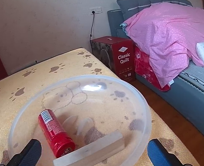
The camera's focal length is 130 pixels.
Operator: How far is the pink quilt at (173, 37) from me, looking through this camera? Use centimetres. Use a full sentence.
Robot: The z-distance from the camera to the pink quilt at (173, 37) is 89 cm.
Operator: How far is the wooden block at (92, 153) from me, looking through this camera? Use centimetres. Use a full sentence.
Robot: The z-distance from the camera to the wooden block at (92, 153) is 13 cm.
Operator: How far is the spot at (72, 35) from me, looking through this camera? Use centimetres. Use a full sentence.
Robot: The z-distance from the camera to the spot at (72, 35) is 161 cm.
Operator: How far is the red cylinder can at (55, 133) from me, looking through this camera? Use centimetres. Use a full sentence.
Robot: The z-distance from the camera to the red cylinder can at (55, 133) is 16 cm.
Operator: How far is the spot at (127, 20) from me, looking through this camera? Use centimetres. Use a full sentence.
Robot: The z-distance from the camera to the spot at (127, 20) is 148 cm.
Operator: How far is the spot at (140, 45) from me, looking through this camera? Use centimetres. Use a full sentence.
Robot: The z-distance from the camera to the spot at (140, 45) is 131 cm.
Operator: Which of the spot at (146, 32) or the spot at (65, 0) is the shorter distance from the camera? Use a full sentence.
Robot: Between the spot at (146, 32) and the spot at (65, 0), the one that comes first in depth is the spot at (146, 32).
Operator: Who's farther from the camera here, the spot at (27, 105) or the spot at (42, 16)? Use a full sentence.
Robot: Given the spot at (27, 105) and the spot at (42, 16), the farther one from the lens is the spot at (42, 16).
